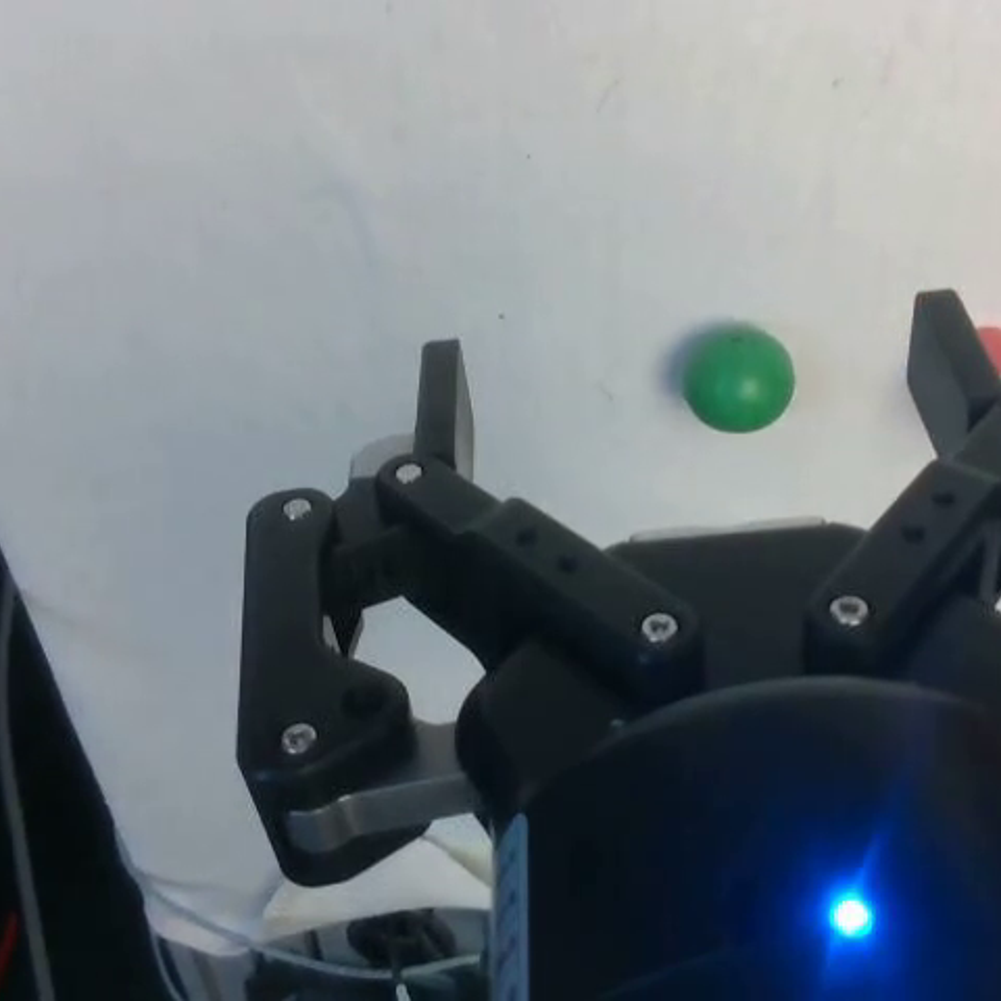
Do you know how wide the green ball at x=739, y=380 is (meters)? roughly 0.042 meters
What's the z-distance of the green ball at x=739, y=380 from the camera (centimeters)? roughly 49.2 centimeters
